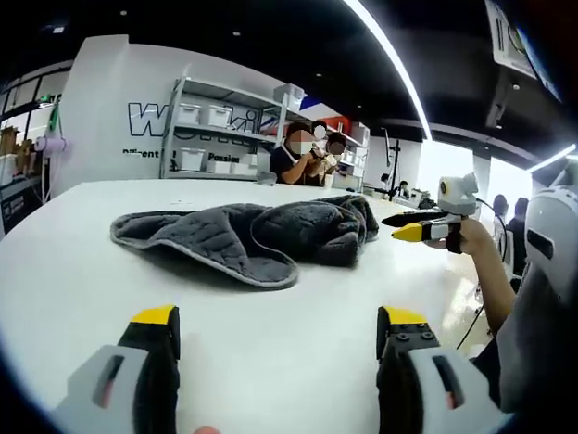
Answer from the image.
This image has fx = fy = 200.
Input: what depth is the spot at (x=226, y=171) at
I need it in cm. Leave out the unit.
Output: 238
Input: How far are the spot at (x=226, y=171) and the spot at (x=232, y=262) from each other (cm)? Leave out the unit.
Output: 240
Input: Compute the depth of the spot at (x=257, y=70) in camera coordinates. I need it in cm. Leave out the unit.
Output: 271
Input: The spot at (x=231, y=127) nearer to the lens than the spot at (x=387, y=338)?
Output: No.
